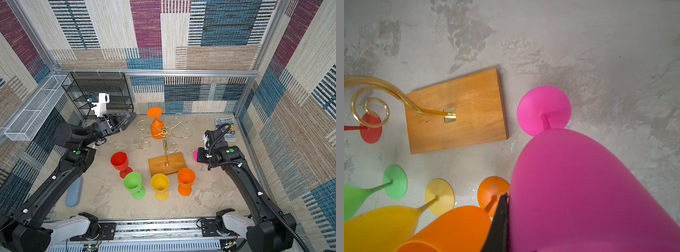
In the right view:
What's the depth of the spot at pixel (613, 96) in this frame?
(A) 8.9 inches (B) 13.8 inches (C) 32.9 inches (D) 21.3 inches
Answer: (A) 8.9 inches
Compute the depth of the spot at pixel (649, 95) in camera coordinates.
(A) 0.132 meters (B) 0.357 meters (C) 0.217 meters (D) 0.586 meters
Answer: (C) 0.217 meters
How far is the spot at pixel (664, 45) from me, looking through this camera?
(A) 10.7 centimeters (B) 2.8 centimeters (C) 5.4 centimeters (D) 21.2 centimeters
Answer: (D) 21.2 centimeters
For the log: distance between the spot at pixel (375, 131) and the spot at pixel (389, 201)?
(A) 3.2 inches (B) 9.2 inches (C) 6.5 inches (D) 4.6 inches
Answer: (C) 6.5 inches
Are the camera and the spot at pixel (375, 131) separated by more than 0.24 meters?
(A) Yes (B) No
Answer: (A) Yes
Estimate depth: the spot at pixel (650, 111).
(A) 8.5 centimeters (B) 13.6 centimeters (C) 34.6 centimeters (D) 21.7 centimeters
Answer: (D) 21.7 centimeters
